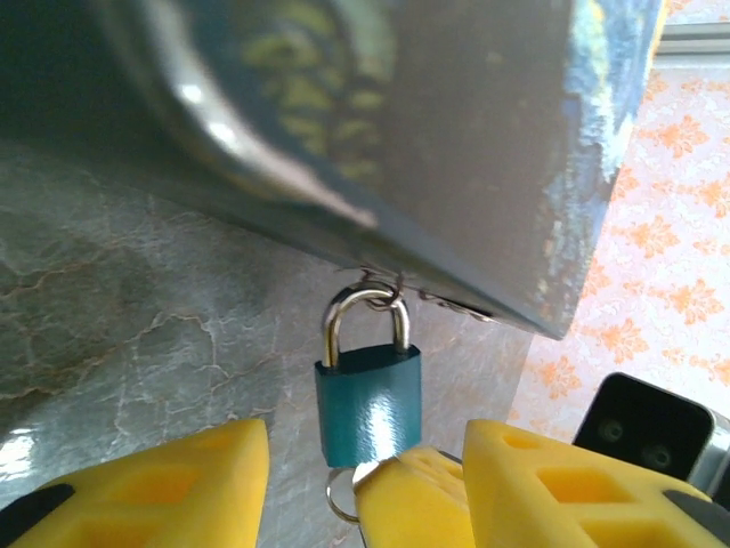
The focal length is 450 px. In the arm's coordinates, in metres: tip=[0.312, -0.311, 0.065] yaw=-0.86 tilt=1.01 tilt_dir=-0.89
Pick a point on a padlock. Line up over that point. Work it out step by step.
Padlock: pixel (367, 405)
Going straight down, the gripper lands at: (338, 428)
Gap right in the image ≈ 0.006 m
Gap up in the image ≈ 0.003 m
Image right, in the arm's axes = (cos(yaw), sin(yaw)) = (cos(-0.86), sin(-0.86)) = (0.652, -0.758)
Image up, in the arm's axes = (-sin(yaw), cos(yaw)) = (0.758, 0.652)
Move = gap right × image right + gap up × image up = 0.006 × (0.652, -0.758) + 0.003 × (0.758, 0.652) = (0.006, -0.003) m
Target = tip + move = (0.312, -0.311) + (0.006, -0.003) = (0.318, -0.314) m
Distance to move = √(0.006² + (-0.003)²) = 0.007 m
Already lined up (within 0.02 m)? 0.007 < 0.02, so yes
